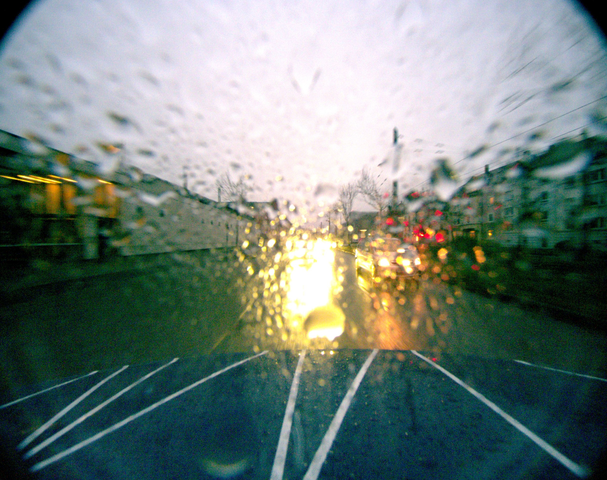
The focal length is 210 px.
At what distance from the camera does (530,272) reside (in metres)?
9.17

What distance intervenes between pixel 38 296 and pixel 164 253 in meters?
13.6

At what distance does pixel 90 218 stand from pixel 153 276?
726 cm

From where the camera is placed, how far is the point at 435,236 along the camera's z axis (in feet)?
198

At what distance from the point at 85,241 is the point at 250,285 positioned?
36.2 ft

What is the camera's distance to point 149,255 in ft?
54.3

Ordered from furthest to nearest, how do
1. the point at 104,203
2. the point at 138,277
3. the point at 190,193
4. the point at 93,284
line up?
1. the point at 190,193
2. the point at 104,203
3. the point at 138,277
4. the point at 93,284

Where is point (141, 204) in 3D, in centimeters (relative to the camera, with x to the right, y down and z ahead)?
(-1207, -276, 1579)

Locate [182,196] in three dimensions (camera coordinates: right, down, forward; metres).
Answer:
(-11.99, -4.45, 20.88)

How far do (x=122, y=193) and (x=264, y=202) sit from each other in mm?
58712

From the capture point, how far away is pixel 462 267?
10.9 metres

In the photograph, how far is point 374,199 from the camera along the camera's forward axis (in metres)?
16.9

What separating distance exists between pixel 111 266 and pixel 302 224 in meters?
10.9

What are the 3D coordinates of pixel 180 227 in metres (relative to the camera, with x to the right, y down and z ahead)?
(-12.00, -1.40, 20.61)

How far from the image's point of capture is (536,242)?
34830mm

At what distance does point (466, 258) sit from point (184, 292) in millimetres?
18047

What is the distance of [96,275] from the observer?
28.1ft

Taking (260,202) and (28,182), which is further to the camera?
(260,202)

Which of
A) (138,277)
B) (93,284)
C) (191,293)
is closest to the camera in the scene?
(191,293)

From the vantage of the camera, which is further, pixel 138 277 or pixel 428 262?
pixel 428 262

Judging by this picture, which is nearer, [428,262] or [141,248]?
[428,262]

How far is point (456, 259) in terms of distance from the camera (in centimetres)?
1470

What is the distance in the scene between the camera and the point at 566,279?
7540mm
